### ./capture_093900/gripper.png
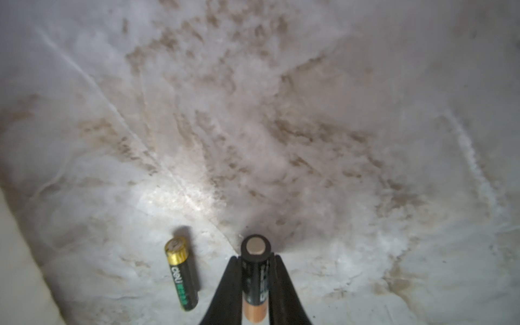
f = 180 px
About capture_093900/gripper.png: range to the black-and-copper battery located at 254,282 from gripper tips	1 cm
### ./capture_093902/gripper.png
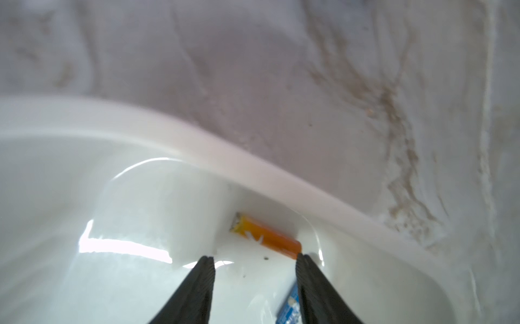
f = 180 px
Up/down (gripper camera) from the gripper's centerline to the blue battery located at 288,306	down
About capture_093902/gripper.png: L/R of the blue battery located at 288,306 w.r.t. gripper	right
